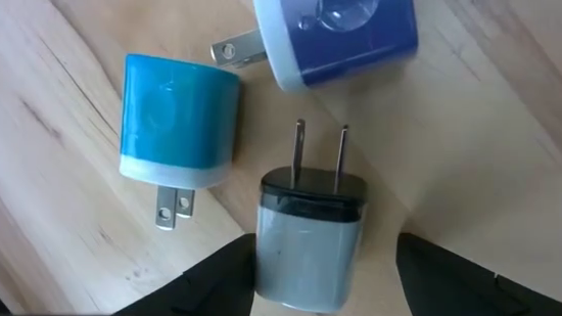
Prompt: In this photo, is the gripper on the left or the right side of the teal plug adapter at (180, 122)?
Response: right

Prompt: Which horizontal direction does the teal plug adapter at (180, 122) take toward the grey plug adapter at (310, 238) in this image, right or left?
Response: right

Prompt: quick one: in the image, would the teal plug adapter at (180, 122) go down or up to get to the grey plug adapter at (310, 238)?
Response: down

